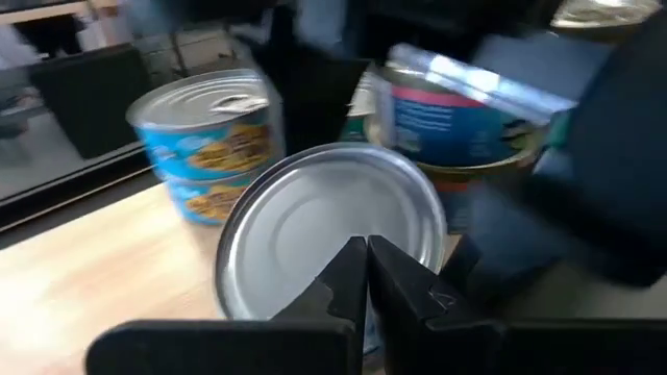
So how far away from us is the spot at pixel column 220, row 276 in this picture? I need it in cm. Roughly is fine.
14cm
Next, the distance between the spot at pixel column 220, row 276 and the spot at pixel column 244, row 264. I need it in cm. Roughly is fine.
1cm
Give an estimate of the distance between the spot at pixel column 204, row 316 and the spot at pixel column 387, row 291. I need it in cm. Roughly is fine.
11cm
Looking at this photo, what's the depth of the spot at pixel column 104, row 130? I need it in cm. Roughly is fine.
224cm
I want to know how far the spot at pixel column 101, row 23 is from the camera. I need it in cm. Roughly is fine.
233cm
Taking 6cm as the threshold, is the spot at pixel column 387, row 291 beyond it from the camera? (Y/N)
Y
Need depth of the spot at pixel column 244, row 264 from the camera. I need it in cm. Roughly is fine.
14cm
